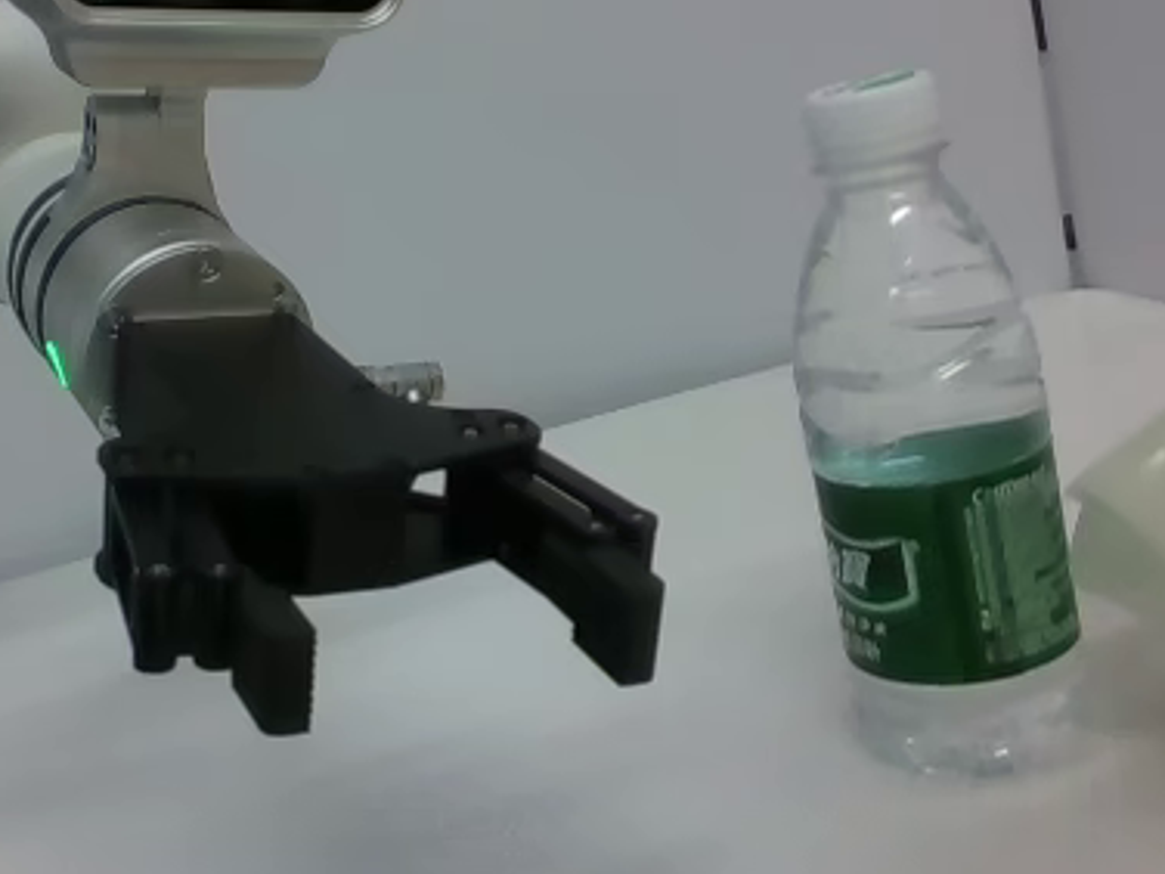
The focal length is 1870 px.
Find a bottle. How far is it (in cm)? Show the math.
Position in the image: (918, 354)
Endpoints: (872, 80), (982, 775)
Span in pixels = √((982 − 872)² + (775 − 80)²) = 704 px
True span ≈ 18.0 cm
Depth = focal length × true span ÷ span in pixels = 1870 × 18.0 ÷ 704 = 47.8 cm
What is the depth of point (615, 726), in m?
0.563
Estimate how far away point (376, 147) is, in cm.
87.7
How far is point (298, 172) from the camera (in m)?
0.874
